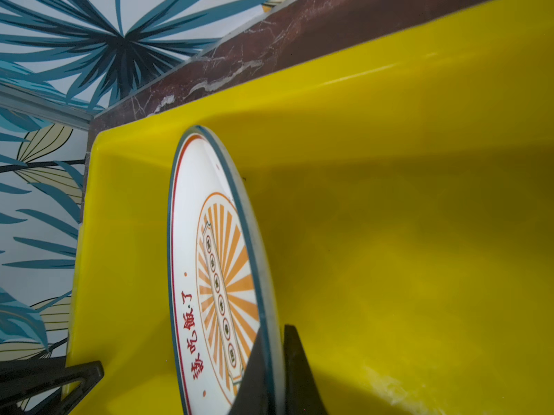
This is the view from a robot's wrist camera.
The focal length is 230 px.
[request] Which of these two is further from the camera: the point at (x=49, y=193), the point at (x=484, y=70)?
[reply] the point at (x=49, y=193)
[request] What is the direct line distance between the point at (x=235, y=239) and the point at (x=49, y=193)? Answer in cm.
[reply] roughly 58.4 cm
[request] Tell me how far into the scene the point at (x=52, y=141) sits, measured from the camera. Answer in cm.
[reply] roughly 50.1 cm
